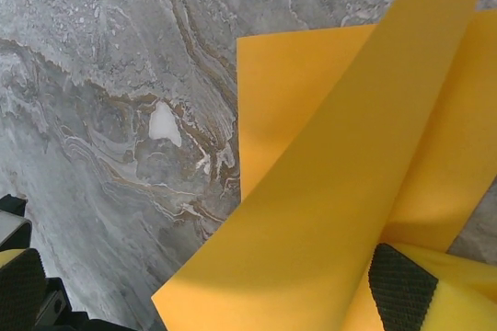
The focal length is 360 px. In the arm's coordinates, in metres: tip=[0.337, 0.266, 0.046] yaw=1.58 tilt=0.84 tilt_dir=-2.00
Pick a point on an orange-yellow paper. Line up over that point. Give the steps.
Orange-yellow paper: at (342, 153)
Going straight down, the gripper lands at: (207, 264)
Error right in the picture ≈ 0.028 m
Error up in the picture ≈ 0.030 m
Picture right, in the arm's axes = (cos(yaw), sin(yaw)) = (cos(1.58), sin(1.58)) = (-0.009, 1.000)
Picture up, in the arm's axes = (-sin(yaw), cos(yaw)) = (-1.000, -0.009)
Move = error right · picture right + error up · picture up = 0.028 · (-0.009, 1.000) + 0.030 · (-1.000, -0.009) = (-0.030, 0.028) m
Goal = tip + move = (0.337, 0.266) + (-0.030, 0.028) = (0.307, 0.294) m
Distance to move = √((-0.030)² + 0.028²) = 0.041 m
Lined up before moving (within 0.02 m)? 0.041 ≥ 0.02, so no
